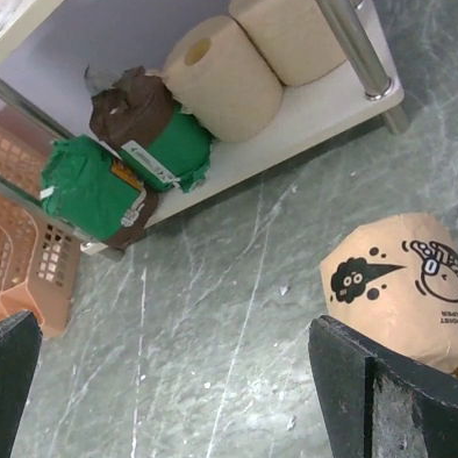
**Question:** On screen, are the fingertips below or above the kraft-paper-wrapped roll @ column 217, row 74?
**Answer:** Below.

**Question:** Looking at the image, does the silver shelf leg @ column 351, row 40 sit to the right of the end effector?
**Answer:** Yep.

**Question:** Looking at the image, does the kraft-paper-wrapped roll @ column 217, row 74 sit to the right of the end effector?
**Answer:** Yep.

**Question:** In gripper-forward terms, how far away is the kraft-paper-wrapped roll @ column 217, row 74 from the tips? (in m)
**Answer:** Approx. 0.410 metres.

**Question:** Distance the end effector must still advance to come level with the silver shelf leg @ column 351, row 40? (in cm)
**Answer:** Approx. 35.0 centimetres.

